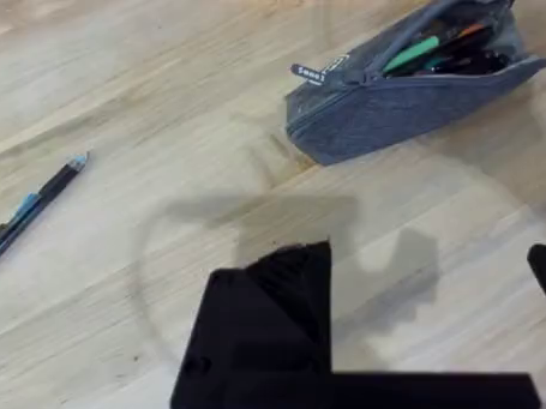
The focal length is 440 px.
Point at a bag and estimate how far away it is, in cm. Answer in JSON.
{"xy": [363, 107], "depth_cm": 35.2}
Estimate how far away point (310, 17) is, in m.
0.42
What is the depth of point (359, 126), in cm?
37.1
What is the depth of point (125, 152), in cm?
39.0
